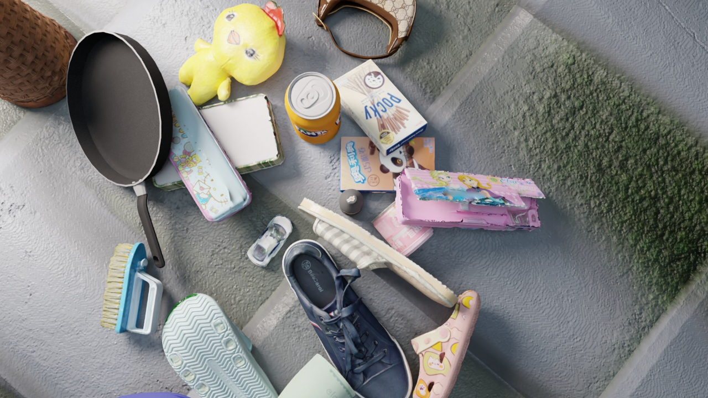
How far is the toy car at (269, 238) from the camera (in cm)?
80.2
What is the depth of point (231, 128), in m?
0.781
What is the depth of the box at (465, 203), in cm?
75.7
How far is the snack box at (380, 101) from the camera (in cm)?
80.4
